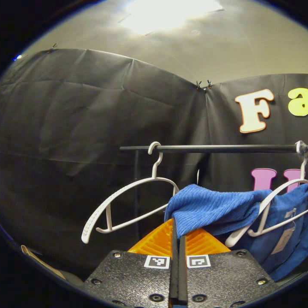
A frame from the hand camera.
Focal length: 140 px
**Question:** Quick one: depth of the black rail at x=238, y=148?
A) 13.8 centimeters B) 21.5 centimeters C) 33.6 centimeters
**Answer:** B

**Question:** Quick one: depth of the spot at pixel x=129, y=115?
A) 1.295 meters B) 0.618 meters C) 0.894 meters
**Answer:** B

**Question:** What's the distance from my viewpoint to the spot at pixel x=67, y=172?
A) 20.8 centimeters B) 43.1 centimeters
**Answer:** B

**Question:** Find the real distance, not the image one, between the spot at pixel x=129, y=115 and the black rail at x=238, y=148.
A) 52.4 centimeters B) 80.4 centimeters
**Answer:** A

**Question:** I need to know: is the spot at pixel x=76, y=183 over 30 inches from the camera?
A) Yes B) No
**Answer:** B

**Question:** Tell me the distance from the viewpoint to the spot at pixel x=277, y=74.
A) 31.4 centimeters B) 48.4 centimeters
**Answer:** B

